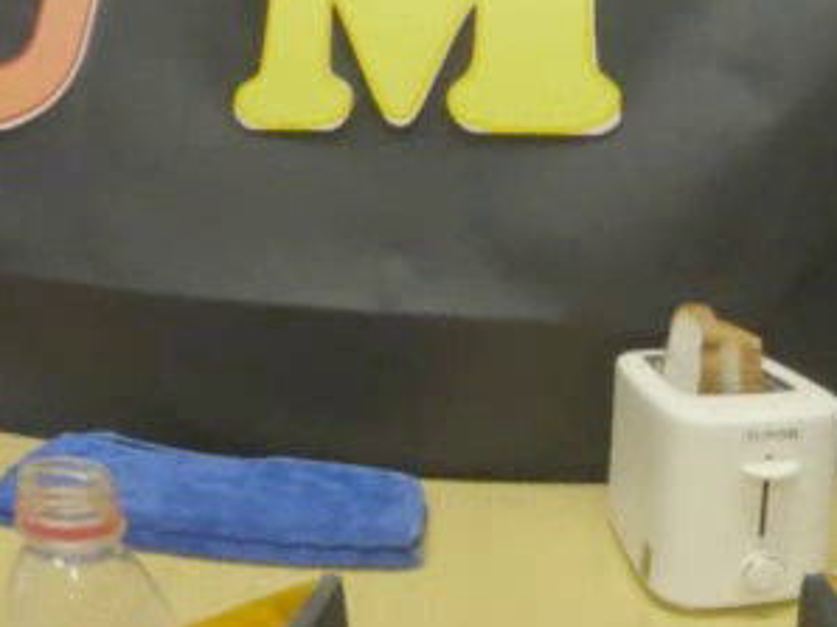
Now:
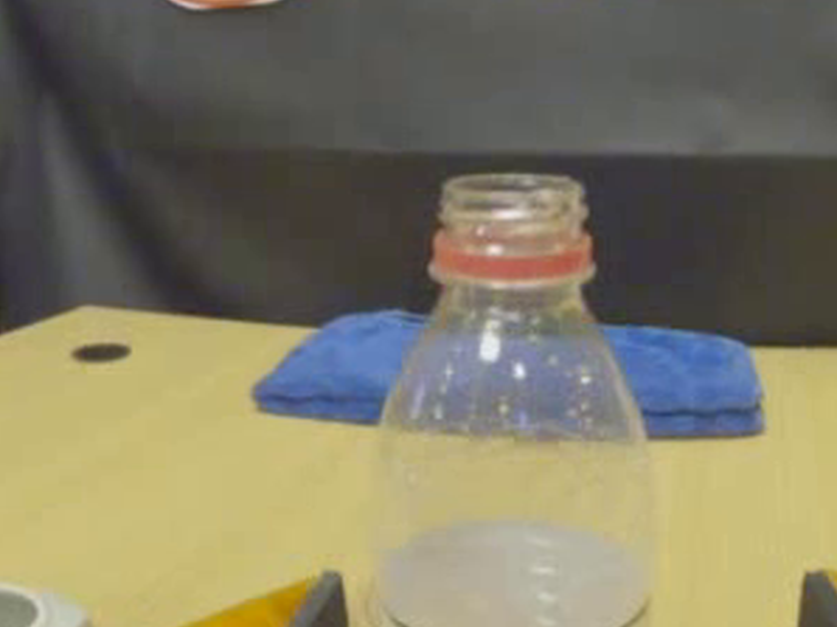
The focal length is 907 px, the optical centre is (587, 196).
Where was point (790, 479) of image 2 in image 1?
[440, 609]
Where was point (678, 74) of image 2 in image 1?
[363, 233]
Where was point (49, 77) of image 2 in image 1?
out of view
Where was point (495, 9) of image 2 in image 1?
[204, 158]
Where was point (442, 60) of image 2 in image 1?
[151, 201]
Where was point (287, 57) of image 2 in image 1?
[16, 184]
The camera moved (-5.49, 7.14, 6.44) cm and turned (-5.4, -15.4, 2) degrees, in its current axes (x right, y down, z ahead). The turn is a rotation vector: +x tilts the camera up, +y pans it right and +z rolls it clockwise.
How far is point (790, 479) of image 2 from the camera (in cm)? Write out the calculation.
Same point in image 1: (440, 609)
Lens distortion: too large to triangulate
Estimated depth: about 45.1 cm
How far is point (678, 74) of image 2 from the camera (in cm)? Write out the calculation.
Same point in image 1: (363, 233)
Lens distortion: too large to triangulate
Estimated depth: about 67.9 cm
